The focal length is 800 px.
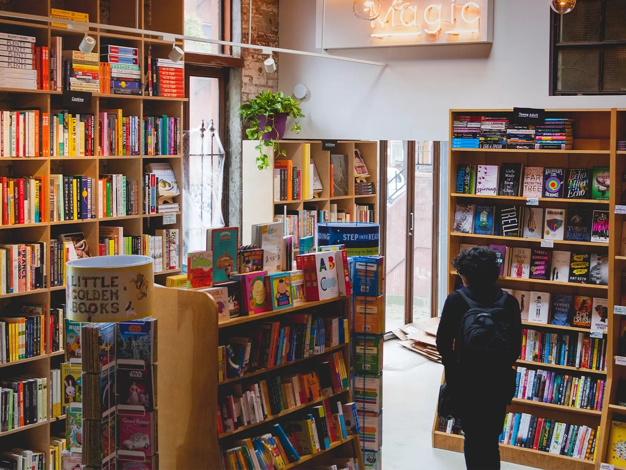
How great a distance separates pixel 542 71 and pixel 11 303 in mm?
4138

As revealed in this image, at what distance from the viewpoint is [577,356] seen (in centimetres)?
569

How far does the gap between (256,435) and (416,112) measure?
11.4ft

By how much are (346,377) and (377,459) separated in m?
0.60

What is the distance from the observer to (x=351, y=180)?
25.4 ft

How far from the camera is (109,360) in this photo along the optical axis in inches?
140

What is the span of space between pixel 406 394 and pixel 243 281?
388 cm

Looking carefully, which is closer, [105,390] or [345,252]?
[105,390]

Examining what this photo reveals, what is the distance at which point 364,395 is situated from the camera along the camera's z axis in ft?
15.6

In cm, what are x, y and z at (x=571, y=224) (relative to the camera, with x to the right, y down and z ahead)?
(183, -8, 566)

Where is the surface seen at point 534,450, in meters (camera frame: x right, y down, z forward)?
(1.61, 1.56, 5.78)

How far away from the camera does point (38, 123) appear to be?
16.6ft

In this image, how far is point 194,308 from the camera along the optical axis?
3.70 metres

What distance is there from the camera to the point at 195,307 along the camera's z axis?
3697mm

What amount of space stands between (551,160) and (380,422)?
2399mm

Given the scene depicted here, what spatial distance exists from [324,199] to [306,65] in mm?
1240

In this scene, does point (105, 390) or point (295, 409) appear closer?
point (105, 390)

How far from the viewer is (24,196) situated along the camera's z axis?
5005 millimetres

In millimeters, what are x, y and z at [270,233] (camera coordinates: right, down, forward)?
(-227, -6, 4282)

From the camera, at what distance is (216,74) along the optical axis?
6.93 metres

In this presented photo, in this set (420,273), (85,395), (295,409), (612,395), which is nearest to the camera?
(85,395)

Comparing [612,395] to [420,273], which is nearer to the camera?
[612,395]

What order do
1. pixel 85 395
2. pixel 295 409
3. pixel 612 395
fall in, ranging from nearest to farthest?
pixel 85 395 → pixel 295 409 → pixel 612 395
